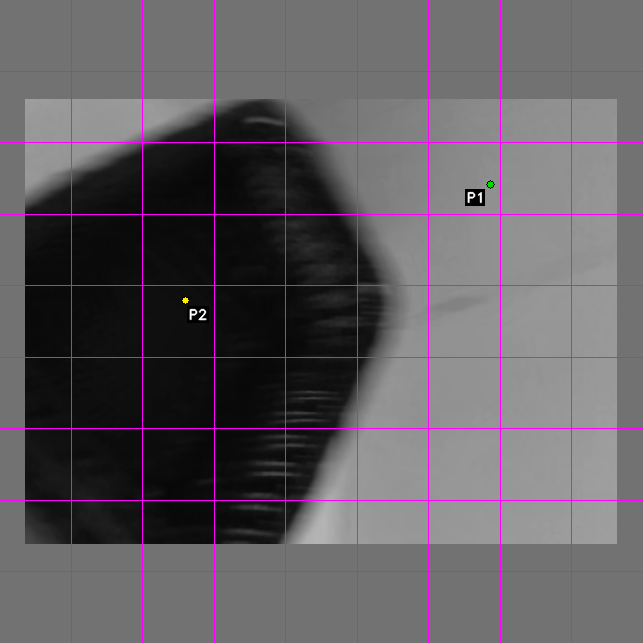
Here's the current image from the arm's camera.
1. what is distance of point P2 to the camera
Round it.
Looking through the camera, point P2 is about 48 cm away.
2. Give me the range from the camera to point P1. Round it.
Point P1 sits 77 cm from the camera.
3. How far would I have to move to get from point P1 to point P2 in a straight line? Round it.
Taking depth into account, point P1 and point P2 are 47 cm apart.
